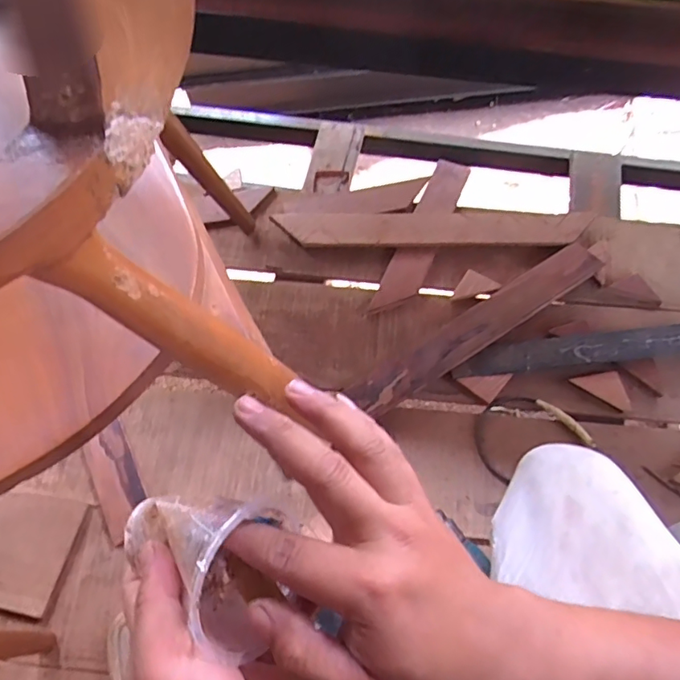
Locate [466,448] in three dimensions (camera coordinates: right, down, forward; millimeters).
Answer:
(187, 159, 794)

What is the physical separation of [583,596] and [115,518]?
0.616 m

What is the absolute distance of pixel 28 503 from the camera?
778 mm

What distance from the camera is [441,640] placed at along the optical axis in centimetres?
22.6

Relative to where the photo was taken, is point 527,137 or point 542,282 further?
point 527,137

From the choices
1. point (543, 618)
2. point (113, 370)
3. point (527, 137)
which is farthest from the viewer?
point (527, 137)

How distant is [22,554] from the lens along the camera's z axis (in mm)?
754

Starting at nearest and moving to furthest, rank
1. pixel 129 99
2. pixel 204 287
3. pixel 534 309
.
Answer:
1. pixel 129 99
2. pixel 204 287
3. pixel 534 309

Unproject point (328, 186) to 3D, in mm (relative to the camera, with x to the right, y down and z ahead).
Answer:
(-22, -290, 1020)

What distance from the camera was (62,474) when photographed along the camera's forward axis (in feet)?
2.624

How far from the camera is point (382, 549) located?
0.768ft

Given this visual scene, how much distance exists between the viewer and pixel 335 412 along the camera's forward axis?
10.24 inches

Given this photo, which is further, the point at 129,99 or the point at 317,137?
the point at 317,137

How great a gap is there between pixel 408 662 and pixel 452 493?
0.574 metres

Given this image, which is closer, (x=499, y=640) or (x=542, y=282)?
(x=499, y=640)

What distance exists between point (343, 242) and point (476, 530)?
1.622ft

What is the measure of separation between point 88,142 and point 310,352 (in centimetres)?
66.2

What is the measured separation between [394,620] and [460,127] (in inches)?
79.46

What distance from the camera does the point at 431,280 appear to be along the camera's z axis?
92.1 centimetres

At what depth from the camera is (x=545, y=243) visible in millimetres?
895

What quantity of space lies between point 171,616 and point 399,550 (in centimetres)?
10.6

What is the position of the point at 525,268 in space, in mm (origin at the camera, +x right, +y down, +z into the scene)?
(306, -117, 890)

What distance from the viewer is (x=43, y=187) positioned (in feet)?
0.663
